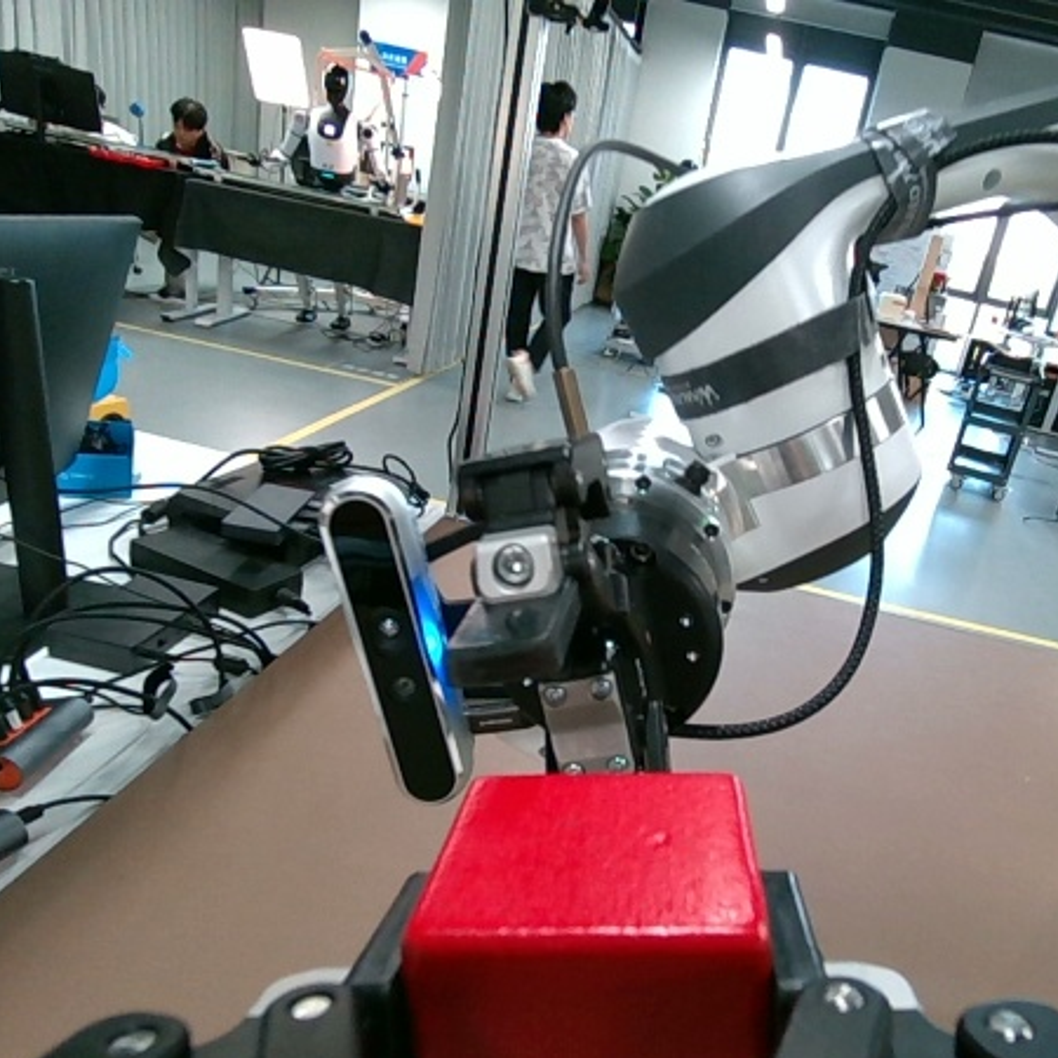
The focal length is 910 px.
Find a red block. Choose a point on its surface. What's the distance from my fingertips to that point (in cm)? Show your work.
Where the fingertips would meet: pixel (603, 919), depth ≈ 16.4 cm
Red block: pixel (588, 958), depth ≈ 11.7 cm
Ahead = object depth - fingertip depth = 11.7 - 16.4 = -4.7 cm
Right of the fingertips ≈ 0.1 cm
Down from the fingertips ≈ -1.3 cm
Straight-line distance = √(ahead² + right² + down²) = √((-4.7)² + 0.1² + (-1.3)²) = 4.9 cm
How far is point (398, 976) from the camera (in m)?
0.131
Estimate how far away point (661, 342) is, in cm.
40.4
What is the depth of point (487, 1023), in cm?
11.9
